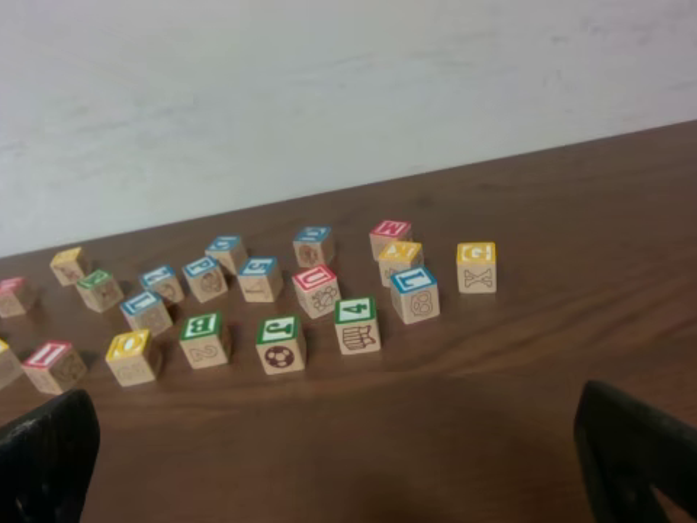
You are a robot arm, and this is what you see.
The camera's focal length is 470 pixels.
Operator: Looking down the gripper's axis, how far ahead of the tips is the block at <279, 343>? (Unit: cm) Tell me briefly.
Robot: 21.0 cm more.
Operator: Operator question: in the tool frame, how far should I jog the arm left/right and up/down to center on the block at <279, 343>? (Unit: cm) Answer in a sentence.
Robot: To line the gripper up with the block at <279, 343> in its own frame, it should move 3.6 cm to the left and 12.4 cm down.
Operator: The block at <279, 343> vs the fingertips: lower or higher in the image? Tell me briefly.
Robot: The block at <279, 343> is higher in the image.
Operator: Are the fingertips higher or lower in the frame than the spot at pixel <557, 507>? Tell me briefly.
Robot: In the frame, the fingertips appear higher than the spot at pixel <557, 507>.
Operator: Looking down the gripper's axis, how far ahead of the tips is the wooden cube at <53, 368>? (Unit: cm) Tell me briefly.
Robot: 22.4 cm more.
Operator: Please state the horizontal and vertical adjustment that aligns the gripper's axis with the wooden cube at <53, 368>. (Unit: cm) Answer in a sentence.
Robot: The gripper should go 21.7 cm to the left and 15.9 cm down.
